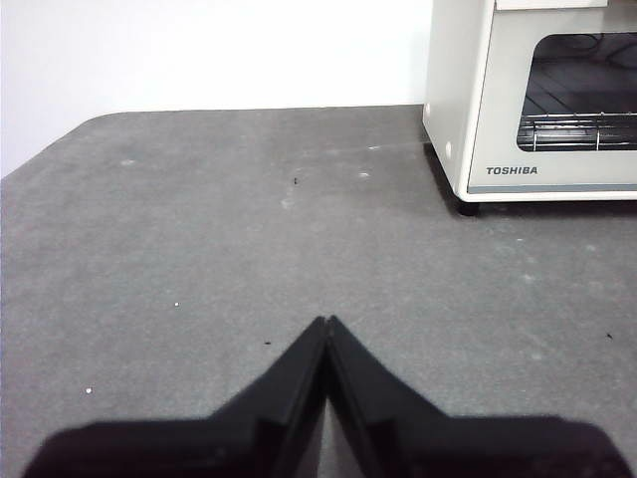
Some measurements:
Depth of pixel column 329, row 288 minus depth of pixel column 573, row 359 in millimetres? ~63 mm
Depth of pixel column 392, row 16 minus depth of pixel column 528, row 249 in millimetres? ~275 mm
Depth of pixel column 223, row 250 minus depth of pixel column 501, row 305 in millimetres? ~67 mm
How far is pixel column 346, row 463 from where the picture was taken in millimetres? ~95 mm
